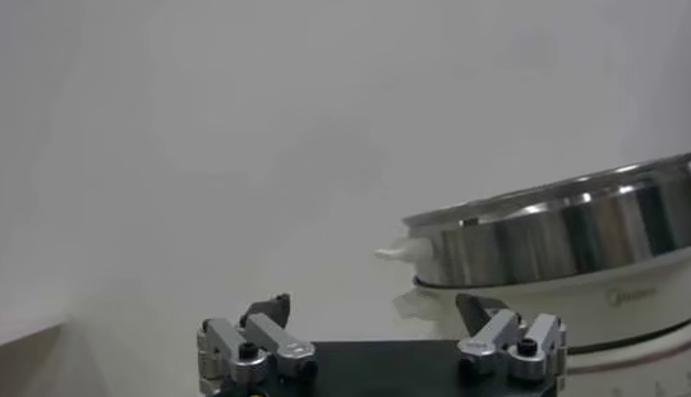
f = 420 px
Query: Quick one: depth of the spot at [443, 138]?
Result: The depth is 73.4 cm.
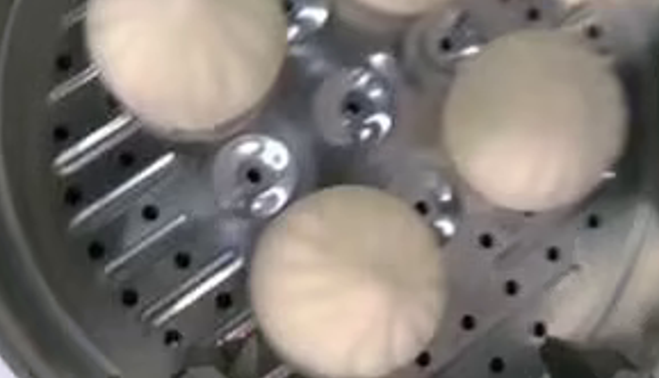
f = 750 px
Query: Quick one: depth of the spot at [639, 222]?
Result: The depth is 32.6 cm.
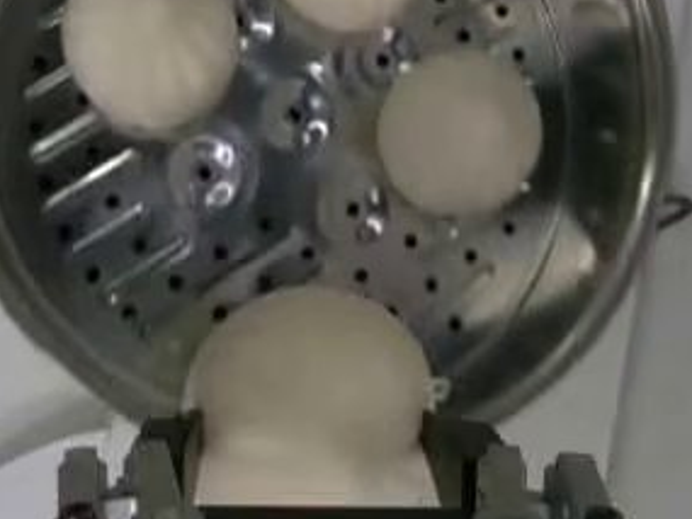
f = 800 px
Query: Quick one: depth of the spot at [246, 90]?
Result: The depth is 36.5 cm.
